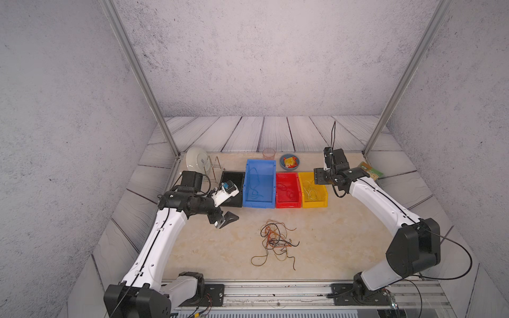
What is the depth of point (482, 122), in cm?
61.1
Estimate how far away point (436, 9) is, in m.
0.730
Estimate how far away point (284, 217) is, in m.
0.954
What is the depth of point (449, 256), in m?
0.735
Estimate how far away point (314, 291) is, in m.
0.758
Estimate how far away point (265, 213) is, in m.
0.970
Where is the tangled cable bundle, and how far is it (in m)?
(273, 233), 0.882 m
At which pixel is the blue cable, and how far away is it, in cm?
(258, 176), 110.9 cm
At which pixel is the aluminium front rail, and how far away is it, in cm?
(306, 295), 75.6 cm
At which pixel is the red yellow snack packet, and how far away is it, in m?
(290, 162), 1.133 m
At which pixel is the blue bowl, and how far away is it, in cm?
(286, 155), 116.2 cm
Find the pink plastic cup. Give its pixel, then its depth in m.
(270, 154), 1.153 m
